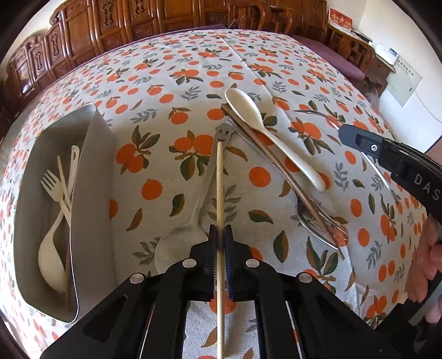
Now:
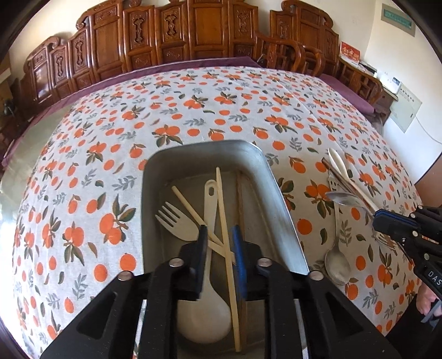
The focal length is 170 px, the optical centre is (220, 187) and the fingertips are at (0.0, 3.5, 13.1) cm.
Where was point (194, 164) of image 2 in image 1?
[71, 134]
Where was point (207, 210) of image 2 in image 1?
[70, 172]
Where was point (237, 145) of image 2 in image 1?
[86, 110]
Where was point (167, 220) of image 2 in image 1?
[48, 184]
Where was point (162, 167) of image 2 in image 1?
[54, 141]
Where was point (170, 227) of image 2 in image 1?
[49, 191]
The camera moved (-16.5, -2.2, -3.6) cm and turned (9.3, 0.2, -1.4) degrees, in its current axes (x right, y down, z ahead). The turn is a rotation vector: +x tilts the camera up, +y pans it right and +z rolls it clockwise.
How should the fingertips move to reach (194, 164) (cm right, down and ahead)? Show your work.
Match in image 1: (71, 134)
Lens distortion: too large to triangulate
Depth ~ 19.3 cm
Right of the camera = (x - centre x) * depth / focal length = (194 - 220) * 19.3 / 170 = -3.0 cm
Down from the camera = (y - centre y) * depth / focal length = (164 - 187) * 19.3 / 170 = -2.6 cm
Offset = (right, down, depth) - fingertips = (-3.0, -2.6, 19.3) - (0.0, 3.5, 13.1) = (-3.0, -6.1, 6.2) cm
Is that point where the fingertips would close? no
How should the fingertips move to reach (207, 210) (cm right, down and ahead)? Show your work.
Match in image 1: (70, 172)
Lens distortion: too large to triangulate
Depth ~ 18.1 cm
Right of the camera = (x - centre x) * depth / focal length = (207 - 220) * 18.1 / 170 = -1.4 cm
Down from the camera = (y - centre y) * depth / focal length = (210 - 187) * 18.1 / 170 = 2.4 cm
Offset = (right, down, depth) - fingertips = (-1.4, 2.4, 18.1) - (0.0, 3.5, 13.1) = (-1.4, -1.1, 5.0) cm
Is that point where the fingertips would close? no
